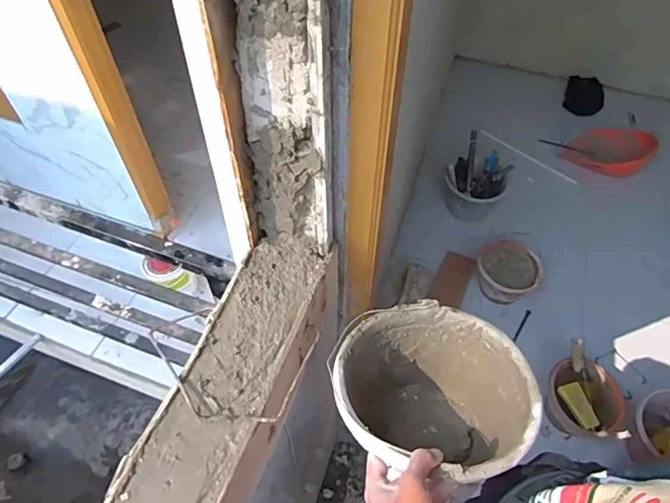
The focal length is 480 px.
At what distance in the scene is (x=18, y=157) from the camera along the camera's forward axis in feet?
6.888

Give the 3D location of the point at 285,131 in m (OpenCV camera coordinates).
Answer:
(-0.056, -0.137, 0.548)

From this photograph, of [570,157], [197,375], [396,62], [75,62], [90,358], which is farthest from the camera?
[570,157]

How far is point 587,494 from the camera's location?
1.202ft

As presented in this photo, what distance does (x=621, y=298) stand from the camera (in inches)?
70.25

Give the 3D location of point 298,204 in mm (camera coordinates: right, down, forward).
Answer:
(-47, -62, 629)

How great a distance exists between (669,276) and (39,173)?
8.651 feet

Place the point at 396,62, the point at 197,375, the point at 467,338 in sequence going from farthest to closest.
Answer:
the point at 467,338, the point at 197,375, the point at 396,62

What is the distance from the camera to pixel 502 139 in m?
2.406

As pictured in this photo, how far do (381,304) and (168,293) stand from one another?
0.812 metres

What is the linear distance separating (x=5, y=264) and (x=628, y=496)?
5.679 feet

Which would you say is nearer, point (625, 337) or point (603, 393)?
point (603, 393)

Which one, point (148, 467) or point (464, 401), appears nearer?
point (148, 467)

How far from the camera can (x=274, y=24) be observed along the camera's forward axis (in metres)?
0.451

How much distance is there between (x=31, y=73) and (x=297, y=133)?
154.3cm

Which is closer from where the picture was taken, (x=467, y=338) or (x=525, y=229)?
(x=467, y=338)

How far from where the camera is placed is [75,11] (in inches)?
56.88

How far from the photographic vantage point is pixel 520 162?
2.239m

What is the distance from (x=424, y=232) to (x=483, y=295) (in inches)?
16.11

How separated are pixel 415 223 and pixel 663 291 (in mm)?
1019

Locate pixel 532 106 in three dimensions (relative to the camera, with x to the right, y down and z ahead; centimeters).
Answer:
(107.2, -79.0, 250.7)

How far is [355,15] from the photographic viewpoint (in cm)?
47.8

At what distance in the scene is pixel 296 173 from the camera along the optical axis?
0.593 meters
